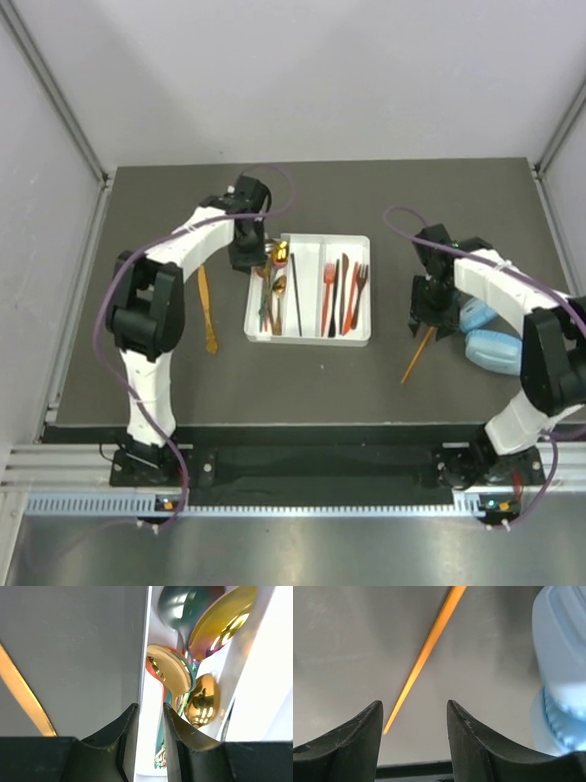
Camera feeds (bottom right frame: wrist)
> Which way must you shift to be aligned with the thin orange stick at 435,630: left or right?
right
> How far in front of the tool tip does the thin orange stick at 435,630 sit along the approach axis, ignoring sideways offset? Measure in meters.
approx. 0.042 meters
